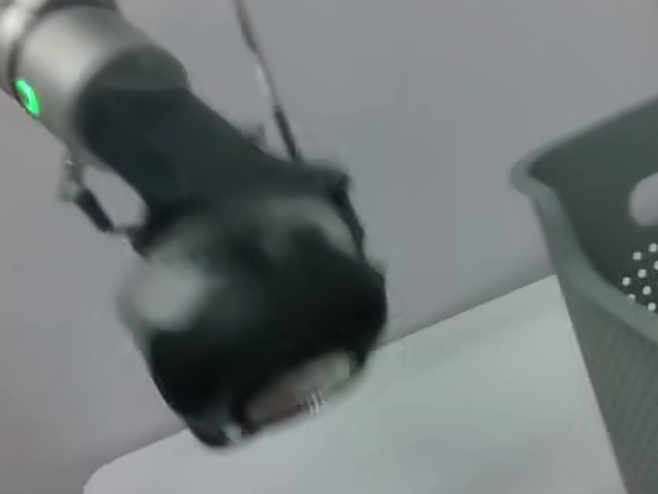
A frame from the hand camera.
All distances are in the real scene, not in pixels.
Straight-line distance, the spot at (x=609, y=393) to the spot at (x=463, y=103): 35.2 cm.
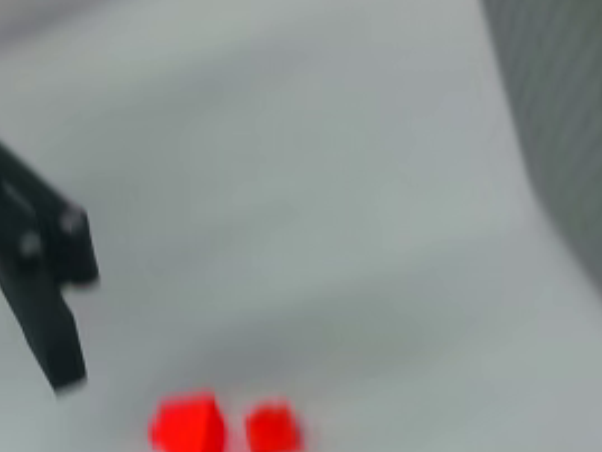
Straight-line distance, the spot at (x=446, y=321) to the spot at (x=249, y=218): 11.4 cm.
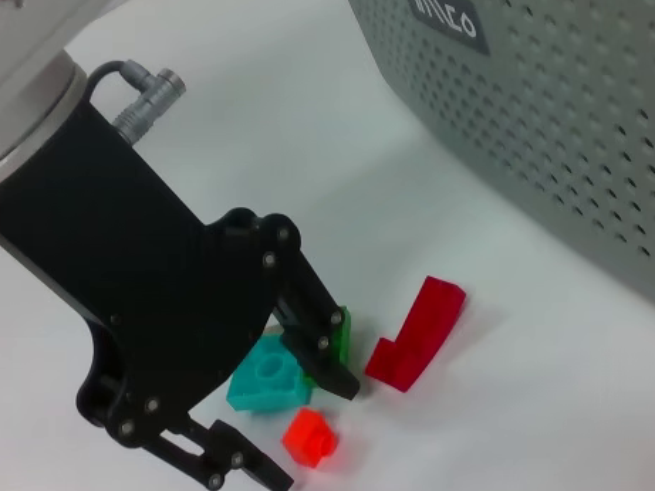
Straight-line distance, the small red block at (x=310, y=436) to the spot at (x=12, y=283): 24.9 cm.
